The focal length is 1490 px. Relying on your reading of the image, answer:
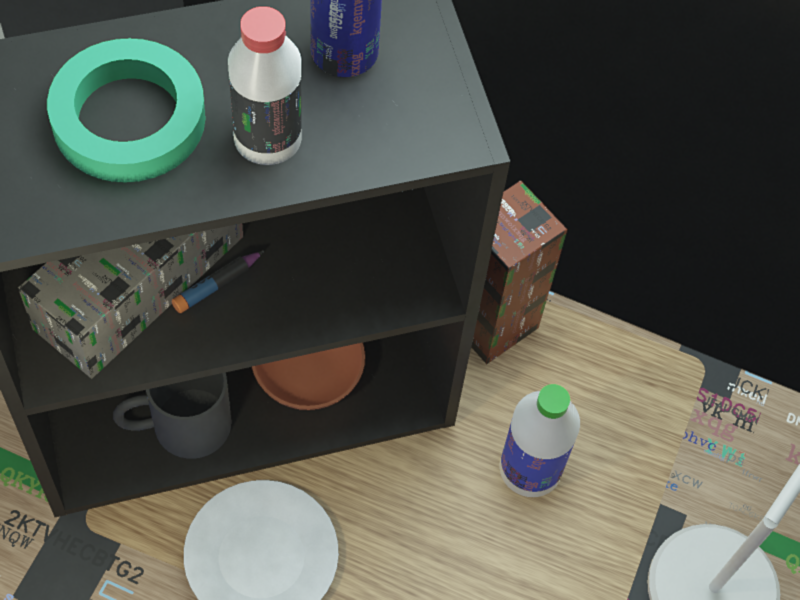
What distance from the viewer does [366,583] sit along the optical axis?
1469mm

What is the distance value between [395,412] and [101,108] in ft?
1.77

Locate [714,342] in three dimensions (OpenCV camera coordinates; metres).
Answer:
(0.465, 0.063, 2.199)

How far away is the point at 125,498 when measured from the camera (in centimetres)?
149.1

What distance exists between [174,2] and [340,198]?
1737 mm

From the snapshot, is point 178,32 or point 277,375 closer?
point 178,32

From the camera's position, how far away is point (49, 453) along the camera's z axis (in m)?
1.43

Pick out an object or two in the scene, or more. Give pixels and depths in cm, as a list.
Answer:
- mug [184, 403]: 153.4 cm
- bottle [539, 441]: 141.4 cm

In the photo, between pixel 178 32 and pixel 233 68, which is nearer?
pixel 233 68

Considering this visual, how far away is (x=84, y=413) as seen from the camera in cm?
152.7

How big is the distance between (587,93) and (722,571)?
2.286ft

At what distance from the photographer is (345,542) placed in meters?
1.49

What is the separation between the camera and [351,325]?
4.338ft

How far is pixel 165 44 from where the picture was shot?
1162mm

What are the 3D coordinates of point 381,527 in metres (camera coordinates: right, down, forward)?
(-0.019, 0.229, 1.498)

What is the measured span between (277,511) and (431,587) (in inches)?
6.75

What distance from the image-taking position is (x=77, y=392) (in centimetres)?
127.7

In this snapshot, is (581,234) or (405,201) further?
(581,234)
